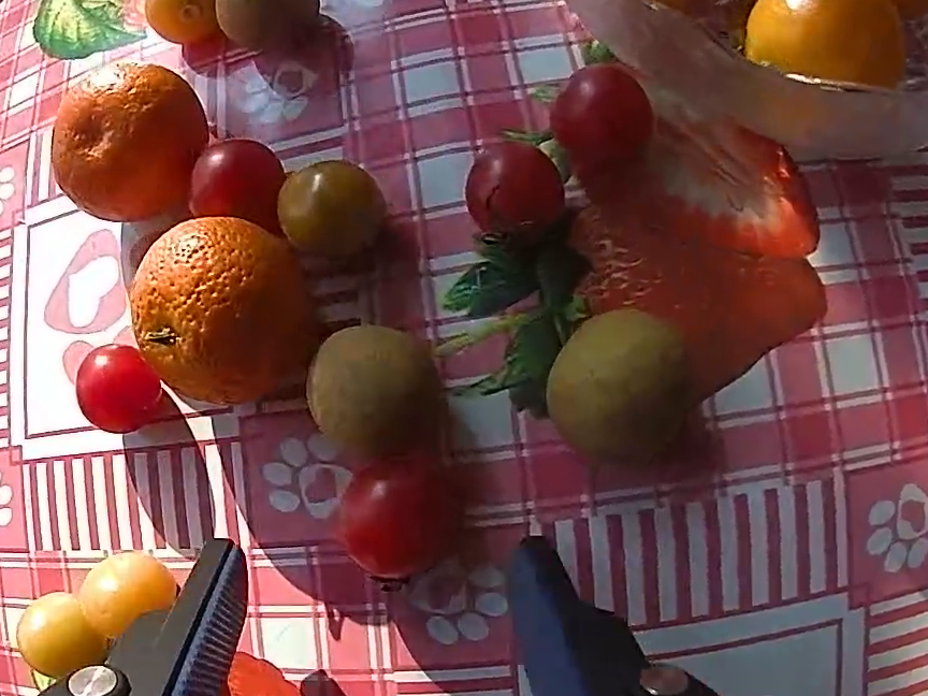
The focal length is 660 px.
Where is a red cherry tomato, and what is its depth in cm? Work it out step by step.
Position in the image: (396, 515)
Edge pixels: (339, 540), (462, 496)
Span in pixels = √((462 − 339)² + (540 − 496)²) = 131 px
Actual span ≈ 2.4 cm
Distance from the camera = focal length × actual span ÷ span in pixels = 660 × 2.4 ÷ 131 = 12.1 cm
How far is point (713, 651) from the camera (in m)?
0.113
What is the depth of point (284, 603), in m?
0.138
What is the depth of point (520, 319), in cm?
13.1
